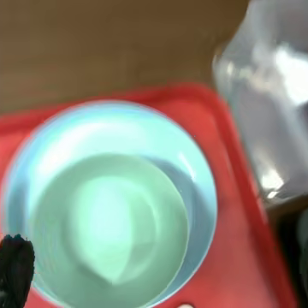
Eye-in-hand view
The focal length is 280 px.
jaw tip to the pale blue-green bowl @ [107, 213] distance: 17 cm
